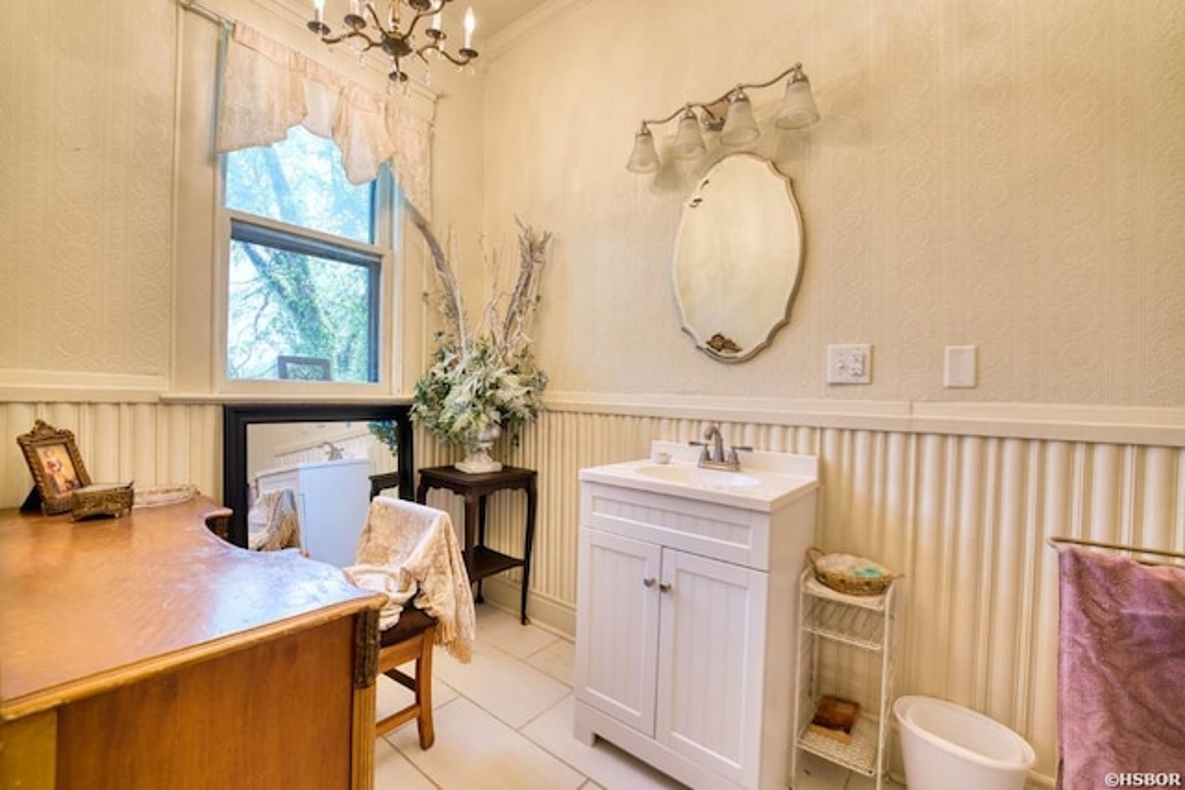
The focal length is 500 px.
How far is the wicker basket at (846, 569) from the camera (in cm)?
153.9
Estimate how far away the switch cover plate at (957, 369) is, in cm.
155.5
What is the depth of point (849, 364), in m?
1.736
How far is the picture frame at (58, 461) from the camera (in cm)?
152.2
